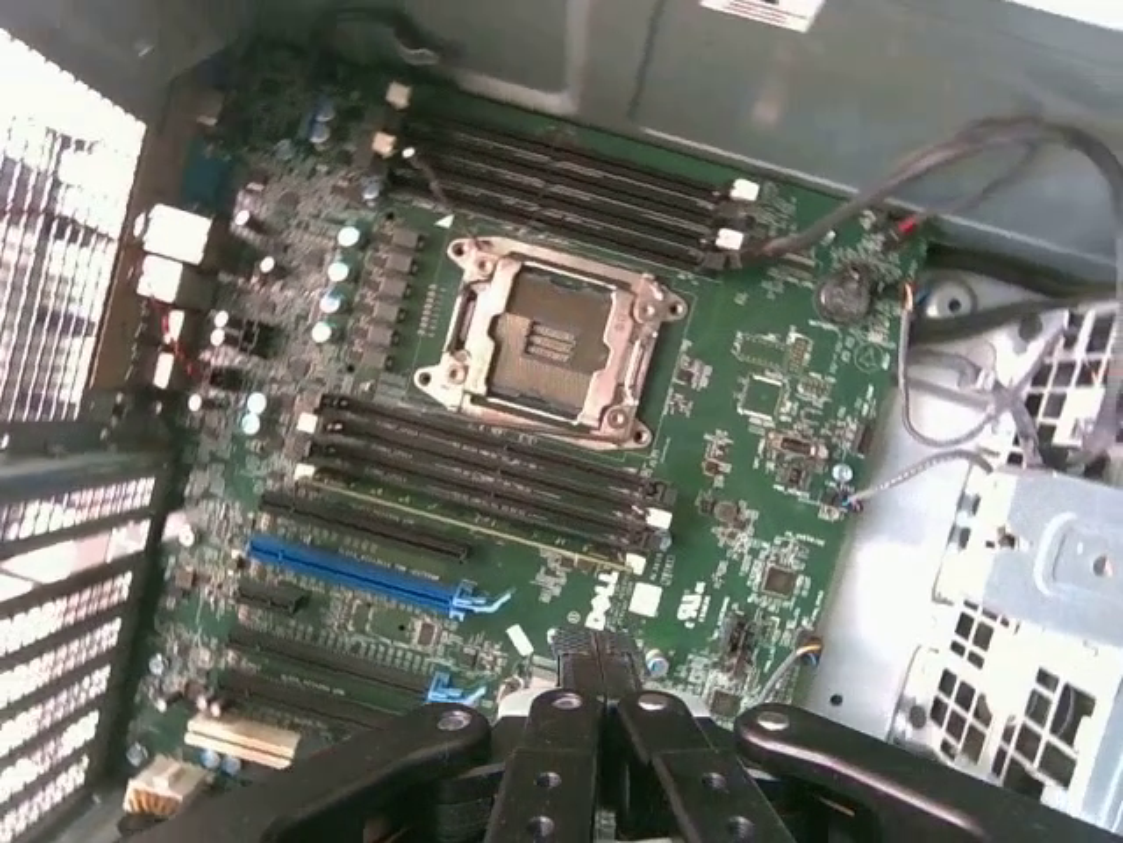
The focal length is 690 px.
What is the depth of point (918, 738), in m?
0.302
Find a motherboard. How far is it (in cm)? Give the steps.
Location: (504, 404)
Edge pixels: (183, 389), (840, 549)
Size in the image = √((840 − 183)² + (549 − 389)²) = 676 px
Real size ≈ 28.8 cm
Distance from the camera = focal length × real size / size in the image = 690 × 28.8 / 676 = 29.4 cm
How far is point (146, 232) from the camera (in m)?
0.262
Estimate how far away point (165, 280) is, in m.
0.264
